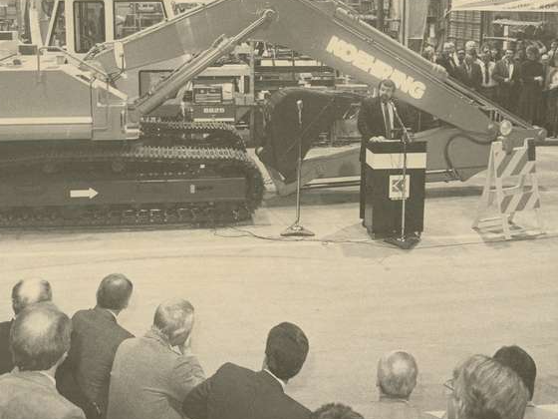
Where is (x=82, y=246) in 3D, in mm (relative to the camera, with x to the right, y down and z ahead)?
(-2273, 429, 10076)

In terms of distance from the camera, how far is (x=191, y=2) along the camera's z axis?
15624 millimetres

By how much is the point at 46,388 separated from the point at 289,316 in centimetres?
444

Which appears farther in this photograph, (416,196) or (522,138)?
(522,138)

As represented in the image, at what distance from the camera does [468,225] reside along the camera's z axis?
11137mm

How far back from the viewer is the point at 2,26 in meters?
19.8

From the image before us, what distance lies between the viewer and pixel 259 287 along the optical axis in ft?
28.3

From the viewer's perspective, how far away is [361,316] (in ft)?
25.8

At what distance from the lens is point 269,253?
9825 millimetres

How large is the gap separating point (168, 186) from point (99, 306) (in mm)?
5536

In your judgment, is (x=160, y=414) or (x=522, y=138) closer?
(x=160, y=414)

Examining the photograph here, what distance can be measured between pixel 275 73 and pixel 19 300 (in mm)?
13504

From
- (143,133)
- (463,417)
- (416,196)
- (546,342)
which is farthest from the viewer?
(143,133)

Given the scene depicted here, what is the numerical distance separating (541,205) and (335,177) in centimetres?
294

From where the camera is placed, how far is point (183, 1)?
15.9 meters

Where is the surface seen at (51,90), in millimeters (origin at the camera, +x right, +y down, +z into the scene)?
(-2655, -1390, 10100)

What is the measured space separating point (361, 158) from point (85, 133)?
3.47 metres

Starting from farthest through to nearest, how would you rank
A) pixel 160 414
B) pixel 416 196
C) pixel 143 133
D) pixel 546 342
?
1. pixel 143 133
2. pixel 416 196
3. pixel 546 342
4. pixel 160 414

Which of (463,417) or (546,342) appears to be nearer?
(463,417)

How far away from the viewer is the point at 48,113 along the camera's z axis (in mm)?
10142

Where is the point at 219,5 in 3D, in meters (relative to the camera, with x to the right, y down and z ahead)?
(-0.74, -2.54, 10.75)

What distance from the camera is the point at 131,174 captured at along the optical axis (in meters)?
10.7

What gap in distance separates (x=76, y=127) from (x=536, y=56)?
11.3 meters
